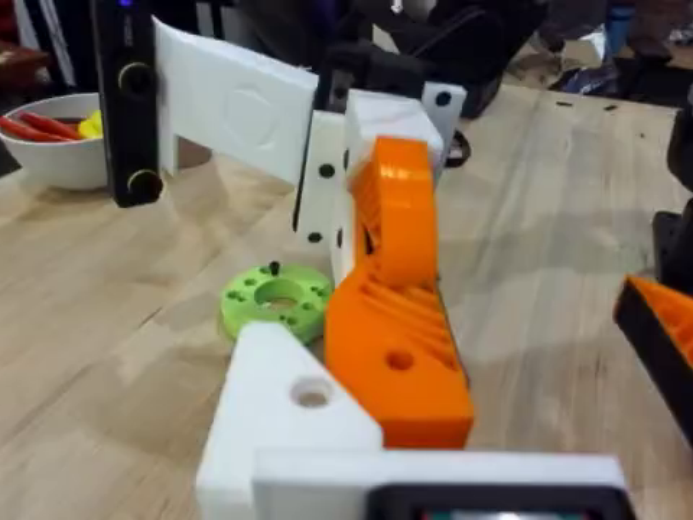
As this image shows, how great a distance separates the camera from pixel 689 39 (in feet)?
5.541

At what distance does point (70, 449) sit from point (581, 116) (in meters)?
0.778

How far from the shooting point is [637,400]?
0.350 metres

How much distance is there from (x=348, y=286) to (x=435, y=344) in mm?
36

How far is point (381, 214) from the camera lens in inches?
6.86

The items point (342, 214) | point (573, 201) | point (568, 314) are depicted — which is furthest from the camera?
point (573, 201)

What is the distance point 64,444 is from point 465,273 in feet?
1.074

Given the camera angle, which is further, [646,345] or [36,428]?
[36,428]

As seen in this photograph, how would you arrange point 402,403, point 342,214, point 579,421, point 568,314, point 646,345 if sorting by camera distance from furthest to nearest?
1. point 568,314
2. point 579,421
3. point 342,214
4. point 646,345
5. point 402,403

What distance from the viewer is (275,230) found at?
0.531m

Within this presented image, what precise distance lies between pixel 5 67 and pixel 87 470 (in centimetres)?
139.5

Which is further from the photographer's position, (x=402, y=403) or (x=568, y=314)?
(x=568, y=314)

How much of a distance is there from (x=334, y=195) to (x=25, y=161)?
43.9 centimetres

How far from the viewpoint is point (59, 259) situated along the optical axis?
1.618ft

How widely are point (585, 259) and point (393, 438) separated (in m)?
0.416

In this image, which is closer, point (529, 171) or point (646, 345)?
point (646, 345)

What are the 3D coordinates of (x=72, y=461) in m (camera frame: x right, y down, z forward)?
(-0.163, 0.120, 0.323)

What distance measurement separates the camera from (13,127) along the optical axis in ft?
1.867

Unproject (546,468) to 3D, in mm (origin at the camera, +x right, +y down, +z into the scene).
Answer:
(39, 41, 101)

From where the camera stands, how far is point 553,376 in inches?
14.54

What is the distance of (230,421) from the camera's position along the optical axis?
12.3 cm

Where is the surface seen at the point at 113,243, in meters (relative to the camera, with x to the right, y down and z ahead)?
(-0.221, -0.016, 0.515)

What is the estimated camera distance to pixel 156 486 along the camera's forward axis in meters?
0.308
